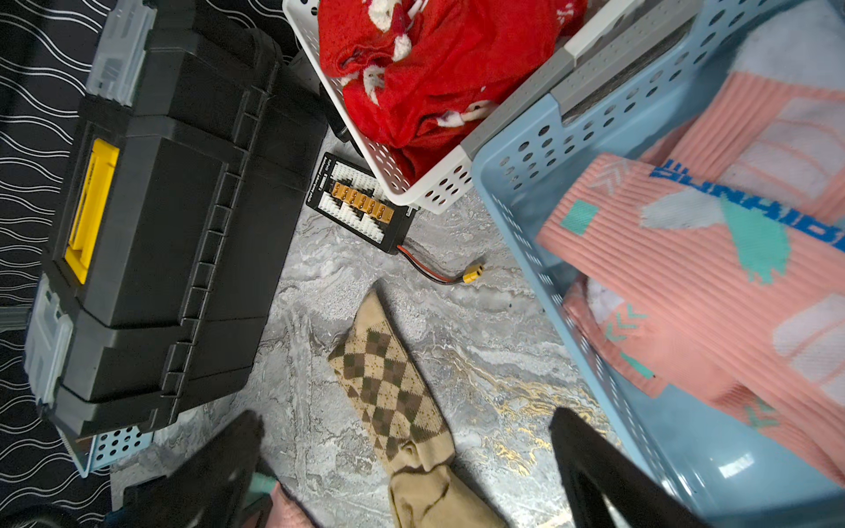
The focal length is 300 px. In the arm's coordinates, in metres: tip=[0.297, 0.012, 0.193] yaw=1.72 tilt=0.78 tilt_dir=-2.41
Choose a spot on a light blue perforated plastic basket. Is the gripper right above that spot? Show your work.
Light blue perforated plastic basket: at (737, 479)
Spot straight below the gripper: (513, 356)
Gap right in the image ≈ 0.132 m
Gap up in the image ≈ -0.060 m
Image right, in the arm's axes = (cos(yaw), sin(yaw)) = (cos(1.72), sin(1.72)) = (-0.149, 0.989)
Image up, in the arm's axes = (-sin(yaw), cos(yaw)) = (-0.989, -0.149)
Move = gap right · image right + gap up · image up = 0.132 · (-0.149, 0.989) + (-0.060) · (-0.989, -0.149) = (0.040, 0.139) m
Goal = tip + move = (0.297, 0.012) + (0.040, 0.139) = (0.337, 0.151) m
Length of the move = √(0.040² + 0.139²) = 0.145 m
Lined up (within 0.02 m)? 0.145 ≥ 0.02, so no
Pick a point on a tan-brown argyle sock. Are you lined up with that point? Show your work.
Tan-brown argyle sock: at (376, 372)
Spot straight below the gripper: (513, 356)
Gap right in the image ≈ -0.136 m
Gap up in the image ≈ -0.024 m
Image right, in the arm's axes = (cos(yaw), sin(yaw)) = (cos(1.72), sin(1.72)) = (-0.149, 0.989)
Image up, in the arm's axes = (-sin(yaw), cos(yaw)) = (-0.989, -0.149)
Move = gap right · image right + gap up · image up = -0.136 · (-0.149, 0.989) + (-0.024) · (-0.989, -0.149) = (0.044, -0.131) m
Goal = tip + move = (0.297, 0.012) + (0.044, -0.131) = (0.341, -0.119) m
Length of the move = √(0.044² + (-0.131)²) = 0.138 m
Lined up (within 0.02 m)? 0.138 ≥ 0.02, so no
